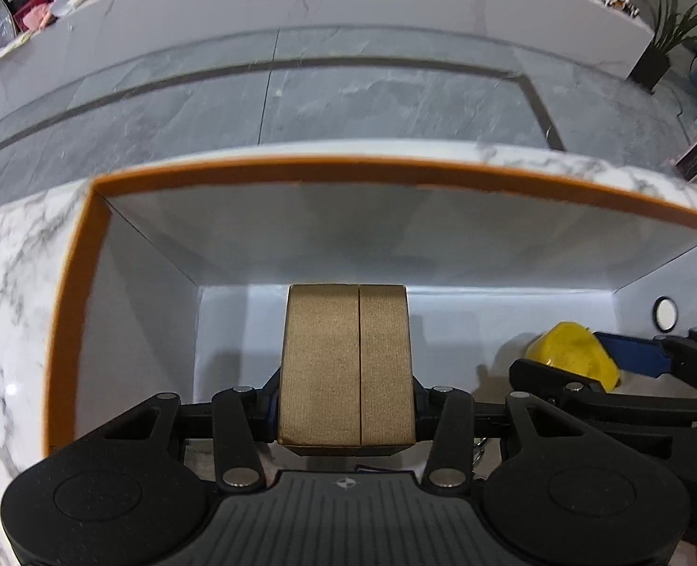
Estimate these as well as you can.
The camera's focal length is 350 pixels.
Q1. What's the camera's distance to the surface at (527, 363)? Give it in centimetres.
A1. ~13.8 centimeters

Q2. Find the depth of the gold box at pixel (345, 354). Give it in centimetres.
A2. ~10.9 centimeters

Q3. Need depth of the surface at (521, 87) from the camera. Give it in centimetres.
A3. ~85.6 centimeters

Q4. How far away from the viewer does the surface at (114, 530) sit? Give it in centimetres.
A4. ~3.7 centimeters

